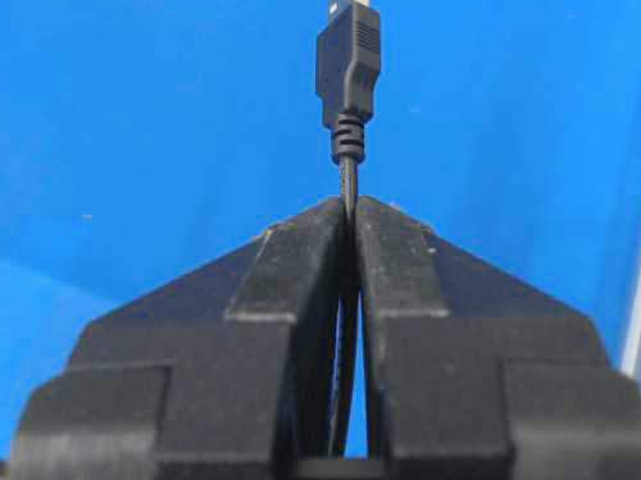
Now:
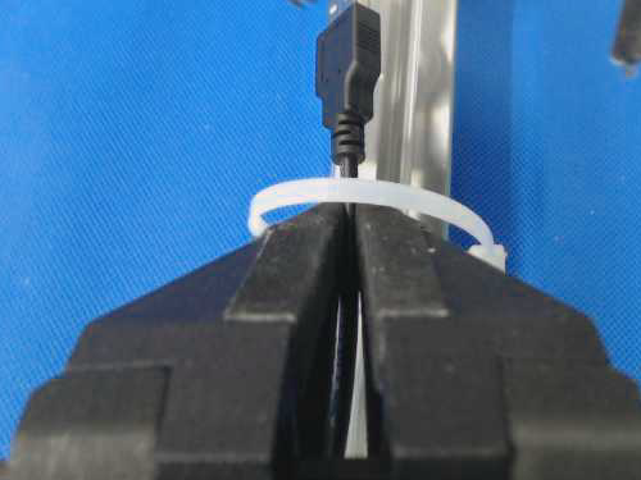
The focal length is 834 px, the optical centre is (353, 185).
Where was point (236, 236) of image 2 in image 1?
[588, 100]
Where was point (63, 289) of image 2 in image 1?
[440, 114]
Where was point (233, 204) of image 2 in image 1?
[587, 74]
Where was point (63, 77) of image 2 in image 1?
out of view
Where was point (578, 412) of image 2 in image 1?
on the gripper
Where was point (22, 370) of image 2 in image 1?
[405, 171]
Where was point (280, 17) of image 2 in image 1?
out of view
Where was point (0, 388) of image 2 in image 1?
[387, 181]
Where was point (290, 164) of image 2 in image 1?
[638, 50]
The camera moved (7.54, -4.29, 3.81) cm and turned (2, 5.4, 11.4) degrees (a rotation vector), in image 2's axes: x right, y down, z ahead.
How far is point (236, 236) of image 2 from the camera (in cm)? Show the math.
In image 1: (588, 100)
Lens distortion: small
With the camera's turn undone = (588, 100) rotated by (-2, -5.4, -11.4) degrees = (487, 95)
Shift in x = 487 - 236 = 251 px
Pixels from centre = 487 - 353 = 134 px
Depth = (focal length * move right - pixels from centre * move ahead) / shift = (834 * 7.54 - 134 * 3.81) / 251 = (6288.36 - 510.54) / 251 = 5777.82 / 251 = 23.0 cm
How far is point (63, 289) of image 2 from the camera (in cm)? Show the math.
In image 1: (440, 114)
Lens distortion: small
With the camera's turn undone = (440, 114) rotated by (-2, -5.4, -11.4) degrees = (349, 135)
Shift in x = 349 - 63 = 286 px
Pixels from centre = 349 - 353 = -4 px
Depth = (focal length * move right - pixels from centre * move ahead) / shift = (834 * 7.54 - (-4) * 3.81) / 286 = (6288.36 - (-15.24)) / 286 = 6303.6 / 286 = 22.0 cm
